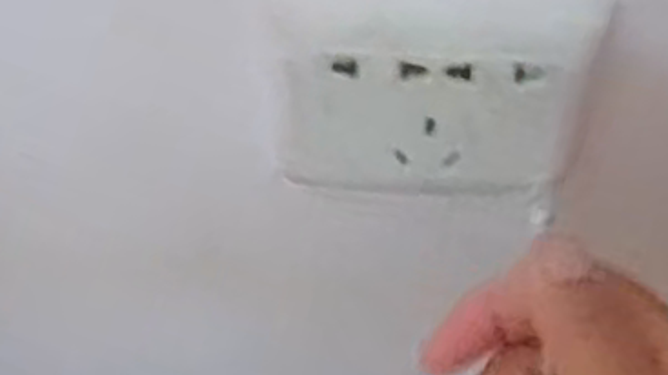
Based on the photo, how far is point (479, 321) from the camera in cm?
29.7

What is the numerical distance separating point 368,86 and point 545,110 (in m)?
0.046

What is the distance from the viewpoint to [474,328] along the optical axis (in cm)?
29.7

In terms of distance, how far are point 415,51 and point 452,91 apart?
0.018 m

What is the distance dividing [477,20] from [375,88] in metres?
0.034

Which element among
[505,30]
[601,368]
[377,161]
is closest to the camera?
[601,368]

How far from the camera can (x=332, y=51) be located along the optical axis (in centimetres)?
28.8

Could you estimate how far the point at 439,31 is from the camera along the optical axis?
0.923ft

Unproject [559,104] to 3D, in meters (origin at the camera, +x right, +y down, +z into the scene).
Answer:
(0.058, -0.021, 0.297)

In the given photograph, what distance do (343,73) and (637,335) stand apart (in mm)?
95

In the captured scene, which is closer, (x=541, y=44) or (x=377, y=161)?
(x=541, y=44)

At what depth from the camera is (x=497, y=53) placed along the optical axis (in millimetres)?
285

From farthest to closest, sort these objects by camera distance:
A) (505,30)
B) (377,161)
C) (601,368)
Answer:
(377,161)
(505,30)
(601,368)

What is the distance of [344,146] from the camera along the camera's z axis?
0.315 m

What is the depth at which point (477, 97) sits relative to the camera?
0.973ft

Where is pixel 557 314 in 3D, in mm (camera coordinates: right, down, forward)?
(51, 29, 267)

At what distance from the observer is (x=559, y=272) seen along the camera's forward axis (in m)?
0.277

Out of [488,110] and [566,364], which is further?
[488,110]

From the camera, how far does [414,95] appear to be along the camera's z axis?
0.299 m

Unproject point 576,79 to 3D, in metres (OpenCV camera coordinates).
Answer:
(0.060, -0.027, 0.289)

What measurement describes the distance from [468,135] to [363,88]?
0.109 feet

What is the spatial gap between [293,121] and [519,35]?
6.4cm

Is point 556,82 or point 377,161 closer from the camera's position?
point 556,82
